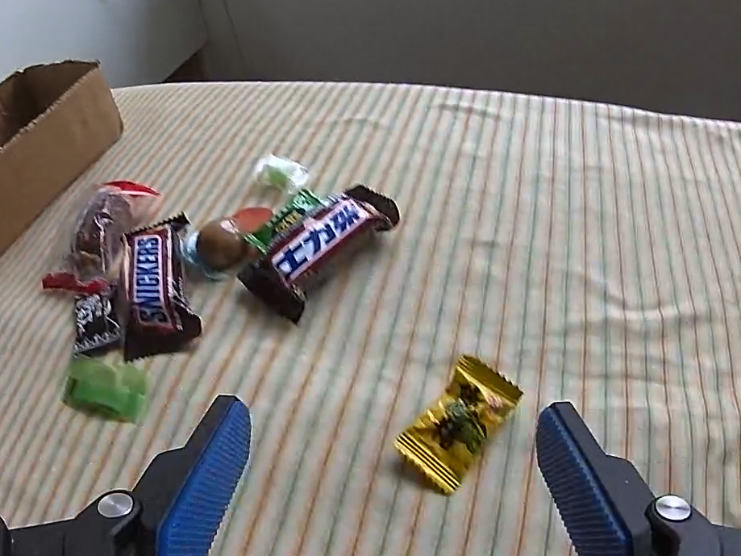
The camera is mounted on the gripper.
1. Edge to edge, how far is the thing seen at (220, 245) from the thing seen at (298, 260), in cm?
about 1.6 cm
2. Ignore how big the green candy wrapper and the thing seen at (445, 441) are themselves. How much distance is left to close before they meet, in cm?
about 11.1 cm
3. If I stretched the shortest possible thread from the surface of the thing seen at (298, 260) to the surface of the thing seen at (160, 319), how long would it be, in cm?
about 2.5 cm
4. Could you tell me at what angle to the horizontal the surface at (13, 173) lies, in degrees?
about 80 deg
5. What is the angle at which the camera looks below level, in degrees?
about 49 deg
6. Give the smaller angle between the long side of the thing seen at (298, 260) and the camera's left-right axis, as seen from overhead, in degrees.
about 47 deg
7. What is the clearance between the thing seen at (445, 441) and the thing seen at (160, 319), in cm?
about 10.3 cm
